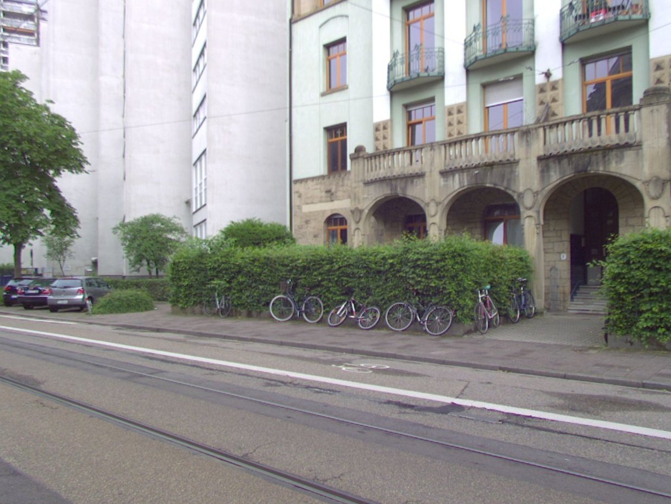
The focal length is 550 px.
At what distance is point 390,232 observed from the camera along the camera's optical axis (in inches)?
784

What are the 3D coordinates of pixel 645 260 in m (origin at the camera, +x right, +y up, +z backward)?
(5.48, -0.14, -9.62)

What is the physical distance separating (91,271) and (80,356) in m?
37.7

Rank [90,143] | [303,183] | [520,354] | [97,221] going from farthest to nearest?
1. [90,143]
2. [97,221]
3. [303,183]
4. [520,354]

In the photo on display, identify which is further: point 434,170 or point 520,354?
point 434,170

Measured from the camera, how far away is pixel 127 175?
111 ft

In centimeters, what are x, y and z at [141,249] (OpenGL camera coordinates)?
(-1046, 13, -2955)

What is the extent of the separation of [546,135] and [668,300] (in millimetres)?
6522

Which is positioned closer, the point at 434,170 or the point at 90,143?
the point at 434,170

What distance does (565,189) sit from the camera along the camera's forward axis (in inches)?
623

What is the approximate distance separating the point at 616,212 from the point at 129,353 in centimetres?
1414

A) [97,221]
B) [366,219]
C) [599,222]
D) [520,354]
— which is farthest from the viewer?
[97,221]

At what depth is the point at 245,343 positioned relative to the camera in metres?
12.5

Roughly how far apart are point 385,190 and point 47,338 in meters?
10.7

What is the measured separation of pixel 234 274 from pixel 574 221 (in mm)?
10438

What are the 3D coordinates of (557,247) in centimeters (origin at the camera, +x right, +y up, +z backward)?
(650, 13, -1594)

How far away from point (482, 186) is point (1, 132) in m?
24.6

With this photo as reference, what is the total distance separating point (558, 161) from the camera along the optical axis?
569 inches

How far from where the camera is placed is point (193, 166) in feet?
111

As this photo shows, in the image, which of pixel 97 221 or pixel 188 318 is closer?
pixel 188 318

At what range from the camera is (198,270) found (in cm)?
1837

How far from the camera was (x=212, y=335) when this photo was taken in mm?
13318

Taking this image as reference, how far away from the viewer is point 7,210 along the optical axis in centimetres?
2795
